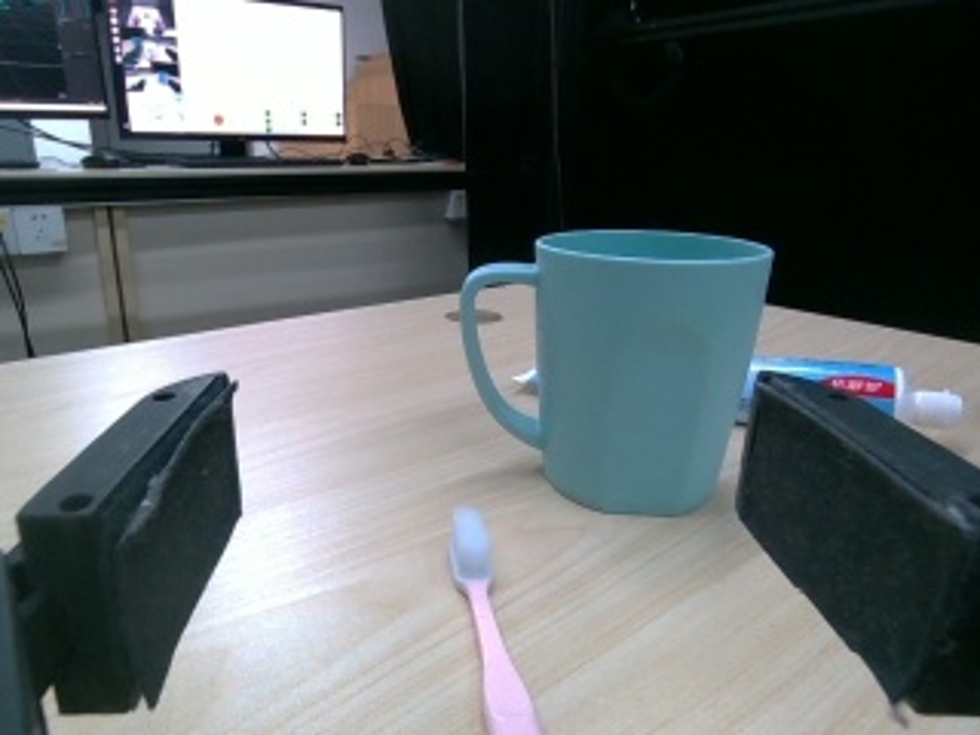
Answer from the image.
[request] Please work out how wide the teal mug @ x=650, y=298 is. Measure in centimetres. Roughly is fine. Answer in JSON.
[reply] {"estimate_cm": 11}
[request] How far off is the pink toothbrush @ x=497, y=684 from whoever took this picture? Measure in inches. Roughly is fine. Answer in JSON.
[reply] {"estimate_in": 7}
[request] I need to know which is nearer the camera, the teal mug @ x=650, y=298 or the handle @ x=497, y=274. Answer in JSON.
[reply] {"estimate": "teal mug"}
